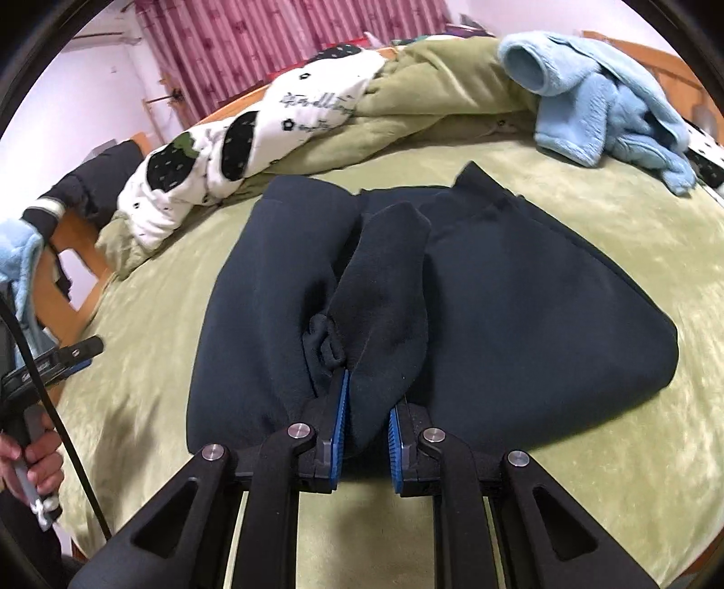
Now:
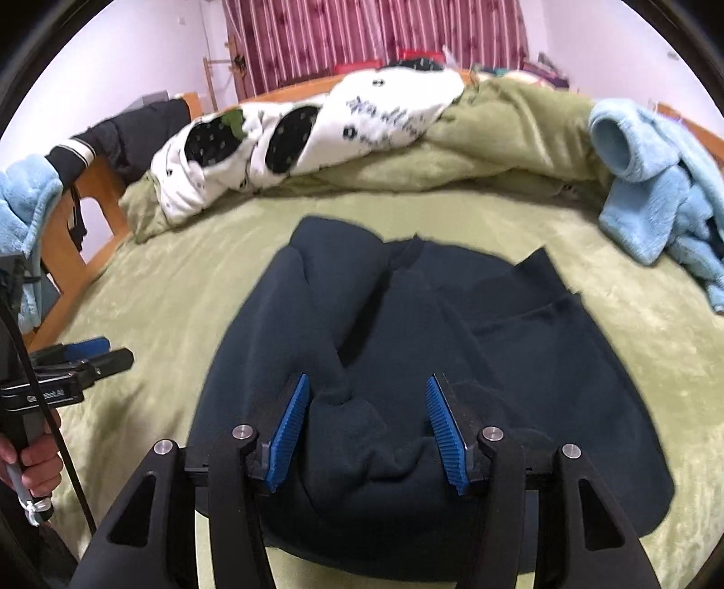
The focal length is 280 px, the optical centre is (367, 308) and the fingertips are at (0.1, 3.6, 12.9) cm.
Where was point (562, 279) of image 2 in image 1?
[496, 182]
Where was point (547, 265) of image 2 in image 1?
[480, 175]
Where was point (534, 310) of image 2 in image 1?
[477, 213]
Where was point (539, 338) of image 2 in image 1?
[487, 234]
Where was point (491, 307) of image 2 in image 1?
[438, 222]
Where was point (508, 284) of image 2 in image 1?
[448, 199]
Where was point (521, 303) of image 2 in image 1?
[463, 210]
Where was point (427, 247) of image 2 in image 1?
[374, 194]
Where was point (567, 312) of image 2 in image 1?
[508, 208]
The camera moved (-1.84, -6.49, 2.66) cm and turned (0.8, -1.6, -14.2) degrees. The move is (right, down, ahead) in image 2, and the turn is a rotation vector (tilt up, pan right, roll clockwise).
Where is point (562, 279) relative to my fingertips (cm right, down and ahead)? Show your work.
Match in image 1: (496, 182)
Lens distortion: too large to triangulate
Estimated depth ≈ 23.2 cm
Right of the camera ≈ 19.7 cm
Down from the camera ≈ -2.9 cm
Offset = (right, down, depth) − fingertips = (19.7, -2.9, 23.2) − (0.1, 3.6, 12.9) = (19.6, -6.5, 10.3) cm
Between the fingers? no
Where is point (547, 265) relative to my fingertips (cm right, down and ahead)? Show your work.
Match in image 1: (480, 175)
Lens distortion: too large to triangulate
Estimated depth ≈ 23.8 cm
Right of the camera ≈ 18.2 cm
Down from the camera ≈ -4.4 cm
Offset = (right, down, depth) − fingertips = (18.2, -4.4, 23.8) − (0.1, 3.6, 12.9) = (18.1, -8.0, 10.9) cm
Between the fingers? no
